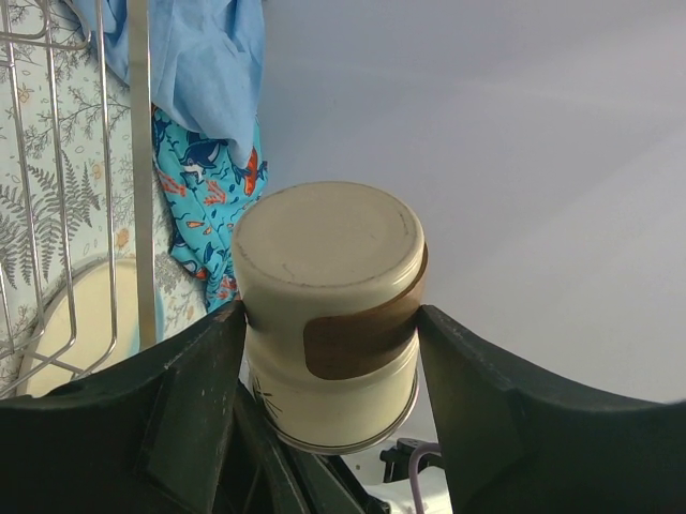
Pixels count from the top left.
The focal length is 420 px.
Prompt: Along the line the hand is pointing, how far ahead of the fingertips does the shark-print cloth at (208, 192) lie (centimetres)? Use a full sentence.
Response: Ignoring sideways offset, the shark-print cloth at (208, 192) is ahead of the fingertips along the tool axis by 32.6 centimetres.

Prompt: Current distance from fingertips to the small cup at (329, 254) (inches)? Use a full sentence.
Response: The gap between the jaw tips and the small cup at (329, 254) is about 1.1 inches.

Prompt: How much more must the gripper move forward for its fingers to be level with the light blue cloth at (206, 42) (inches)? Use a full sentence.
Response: In the pointing direction, the distance still to close between the jaws and the light blue cloth at (206, 42) is 13.9 inches.

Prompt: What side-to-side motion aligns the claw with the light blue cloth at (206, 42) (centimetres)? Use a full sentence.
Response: The lateral shift required before the jaws line up with the light blue cloth at (206, 42) is 13.0 centimetres left.

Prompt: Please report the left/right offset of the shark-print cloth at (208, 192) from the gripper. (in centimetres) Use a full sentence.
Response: The side offset from the fingertips to the shark-print cloth at (208, 192) works out to 16.1 centimetres left.

